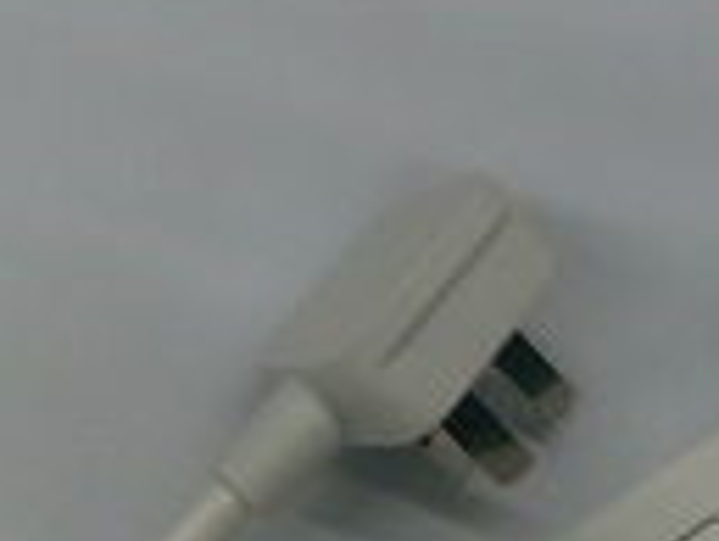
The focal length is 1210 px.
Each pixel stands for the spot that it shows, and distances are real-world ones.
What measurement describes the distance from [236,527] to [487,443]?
0.116 ft

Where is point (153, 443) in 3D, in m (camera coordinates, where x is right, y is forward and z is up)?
(-0.031, 0.180, -0.026)

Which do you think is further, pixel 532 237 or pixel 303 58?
pixel 303 58

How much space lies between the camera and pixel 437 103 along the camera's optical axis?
20.1cm

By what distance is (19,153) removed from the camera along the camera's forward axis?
0.20m

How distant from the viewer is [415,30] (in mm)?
206

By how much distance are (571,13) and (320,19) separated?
0.04 meters

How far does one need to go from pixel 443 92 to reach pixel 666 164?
0.04m

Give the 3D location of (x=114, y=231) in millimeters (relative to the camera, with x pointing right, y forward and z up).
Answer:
(-40, 192, 6)

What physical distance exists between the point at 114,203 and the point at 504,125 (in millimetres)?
65

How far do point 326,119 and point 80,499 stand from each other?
72mm

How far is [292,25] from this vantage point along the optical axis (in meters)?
0.21

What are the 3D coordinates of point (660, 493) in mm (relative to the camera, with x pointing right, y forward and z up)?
(37, 153, -28)

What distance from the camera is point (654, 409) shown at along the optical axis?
18.2 cm

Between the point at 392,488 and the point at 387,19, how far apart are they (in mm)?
80

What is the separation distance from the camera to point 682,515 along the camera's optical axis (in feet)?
0.50

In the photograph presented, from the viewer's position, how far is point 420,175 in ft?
0.64

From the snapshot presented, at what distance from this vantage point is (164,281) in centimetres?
18.9

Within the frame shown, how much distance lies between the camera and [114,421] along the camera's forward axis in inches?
7.13
